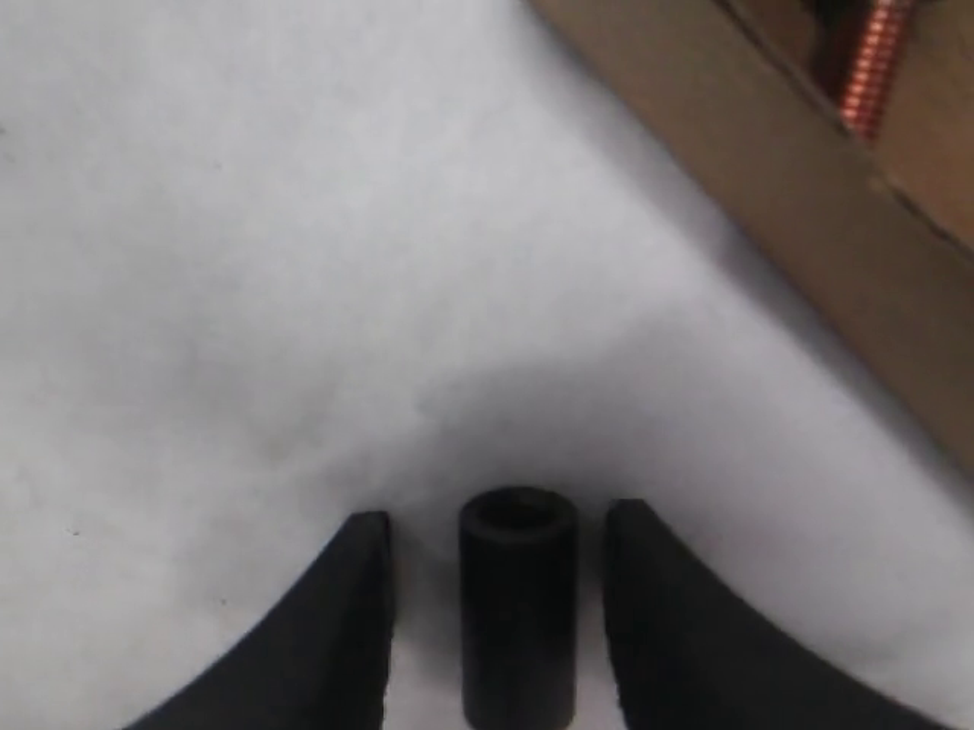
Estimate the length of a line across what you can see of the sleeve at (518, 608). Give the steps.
True size ≈ 1.6 cm
Opposite edges: (461, 608), (576, 608)
Size in the image = 576 − 461 = 115 px
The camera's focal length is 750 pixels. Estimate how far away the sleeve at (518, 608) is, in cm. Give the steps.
Depth = focal length × true size ÷ size in the image = 750 × 1.6 ÷ 115 = 10.4 cm
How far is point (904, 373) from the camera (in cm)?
10.6
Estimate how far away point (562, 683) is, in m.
0.110
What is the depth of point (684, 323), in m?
0.119
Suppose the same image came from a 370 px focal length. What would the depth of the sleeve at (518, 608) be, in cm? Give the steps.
Depth = focal length × true size ÷ size in the image = 370 × 1.6 ÷ 115 = 5.1 cm
